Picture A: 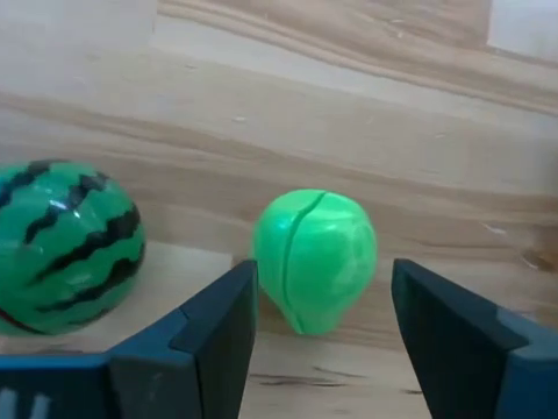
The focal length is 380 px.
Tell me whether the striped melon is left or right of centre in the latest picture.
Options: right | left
left
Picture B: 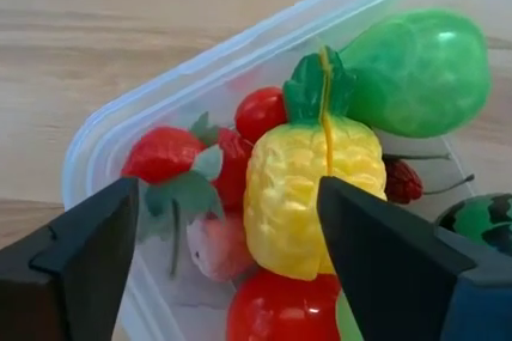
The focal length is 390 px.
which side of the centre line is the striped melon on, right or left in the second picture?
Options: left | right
right
